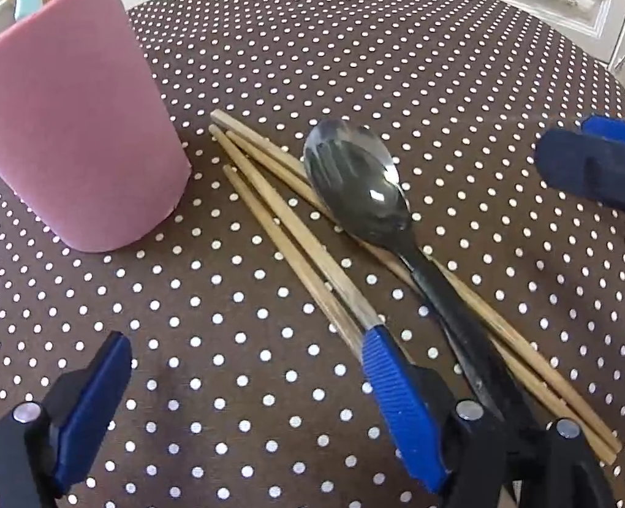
> How far from the spot at (x=280, y=180) is the spot at (x=290, y=209) (mm)?
20
> Checking: how far is the spot at (x=184, y=31) from the spot at (x=176, y=431) (mm)?
299
> Please tell me the depth of the spot at (x=184, y=31) as seen from the camera. (Unit: mm)
266
> Say which is nearer to the lens: the spot at (x=358, y=217) or the spot at (x=176, y=431).
spot at (x=176, y=431)
> In this photo, does the spot at (x=40, y=153) lie less than 60 mm from the point the shot was taken from?
No
> Say the depth of the spot at (x=280, y=180). (Unit: mm)
179
> What depth would a depth sensor at the camera report for the spot at (x=537, y=263) (mm)?
155
> In this picture, how far from the camera is the spot at (x=290, y=209) (mm)?
167
